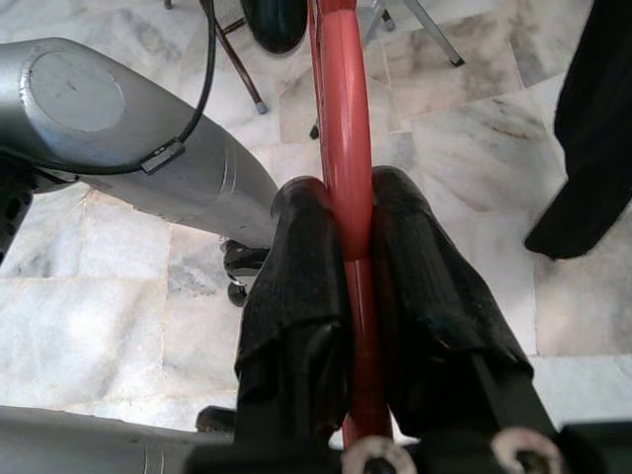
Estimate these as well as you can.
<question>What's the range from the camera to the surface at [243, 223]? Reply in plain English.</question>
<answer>Approximately 38.0 cm.</answer>
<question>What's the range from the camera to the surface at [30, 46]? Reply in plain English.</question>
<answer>Approximately 22.8 cm.</answer>
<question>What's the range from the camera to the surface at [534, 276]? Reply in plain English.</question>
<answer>Approximately 82.2 cm.</answer>
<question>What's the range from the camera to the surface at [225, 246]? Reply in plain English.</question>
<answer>Approximately 50.1 cm.</answer>
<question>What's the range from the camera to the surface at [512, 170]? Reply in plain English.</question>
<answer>Approximately 95.6 cm.</answer>
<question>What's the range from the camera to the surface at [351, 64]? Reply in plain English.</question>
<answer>Approximately 7.7 cm.</answer>
